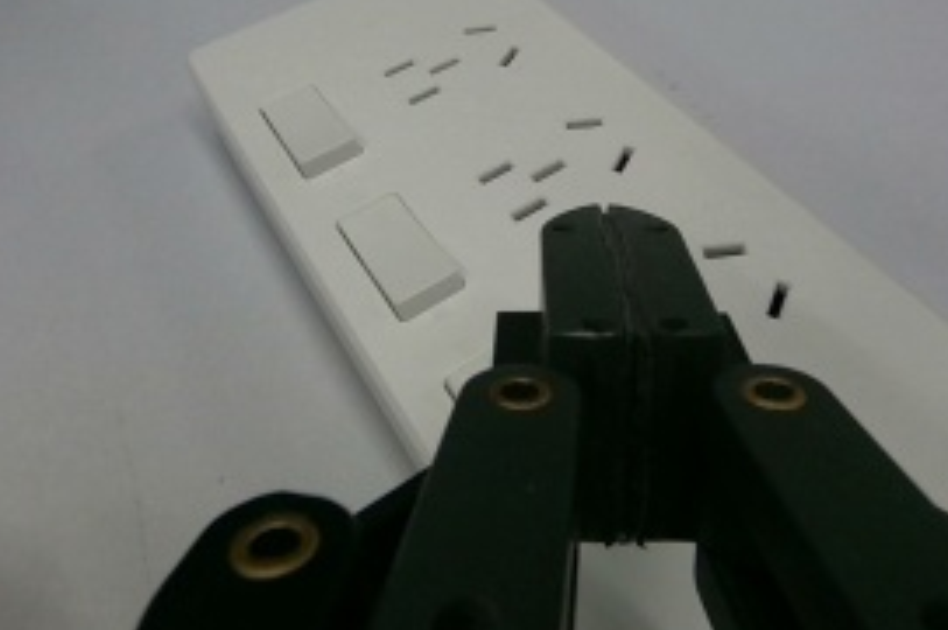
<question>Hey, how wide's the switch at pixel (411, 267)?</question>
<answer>~1.3 centimeters</answer>
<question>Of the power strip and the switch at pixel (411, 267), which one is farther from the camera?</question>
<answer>the power strip</answer>
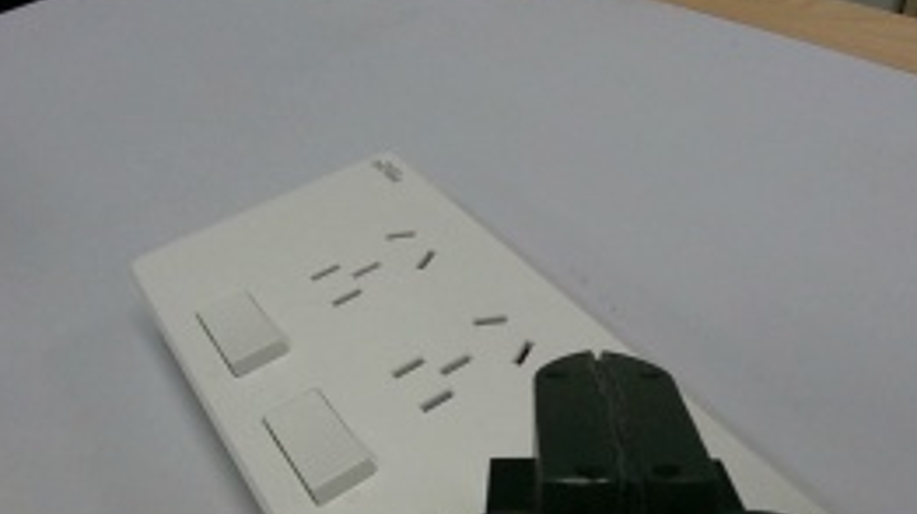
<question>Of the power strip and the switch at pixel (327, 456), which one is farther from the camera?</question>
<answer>the power strip</answer>
